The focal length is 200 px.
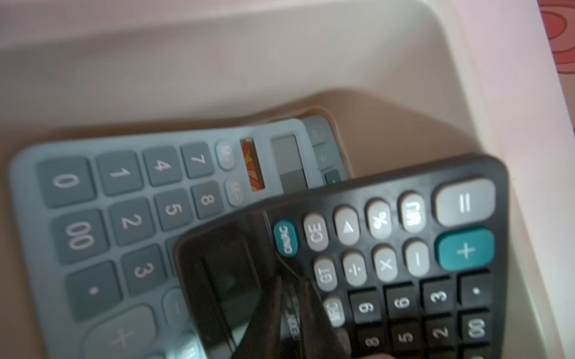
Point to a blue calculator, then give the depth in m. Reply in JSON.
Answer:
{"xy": [125, 202], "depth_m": 0.092}

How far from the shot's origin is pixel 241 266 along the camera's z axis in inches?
3.80

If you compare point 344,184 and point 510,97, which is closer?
point 344,184

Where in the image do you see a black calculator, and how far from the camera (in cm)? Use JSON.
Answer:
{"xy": [404, 264], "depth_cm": 9.4}

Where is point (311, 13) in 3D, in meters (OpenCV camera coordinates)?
(0.009, -0.058, 0.076)

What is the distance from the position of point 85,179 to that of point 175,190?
0.034 metres

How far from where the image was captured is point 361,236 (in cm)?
9.3

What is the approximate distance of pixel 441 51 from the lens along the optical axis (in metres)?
0.093

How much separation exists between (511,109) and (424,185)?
36.6cm

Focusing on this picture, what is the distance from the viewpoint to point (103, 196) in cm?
8.8

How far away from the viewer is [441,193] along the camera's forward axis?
0.278ft

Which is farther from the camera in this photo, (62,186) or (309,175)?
(309,175)

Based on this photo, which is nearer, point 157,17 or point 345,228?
point 157,17

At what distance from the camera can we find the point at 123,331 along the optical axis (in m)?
0.084

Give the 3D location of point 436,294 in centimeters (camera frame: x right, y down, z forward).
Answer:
(7.0, 5.2, 9.5)

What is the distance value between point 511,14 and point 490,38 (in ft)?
0.195

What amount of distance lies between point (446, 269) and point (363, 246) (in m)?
0.038

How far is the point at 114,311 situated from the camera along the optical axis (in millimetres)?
84

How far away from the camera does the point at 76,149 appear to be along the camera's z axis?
0.279 ft
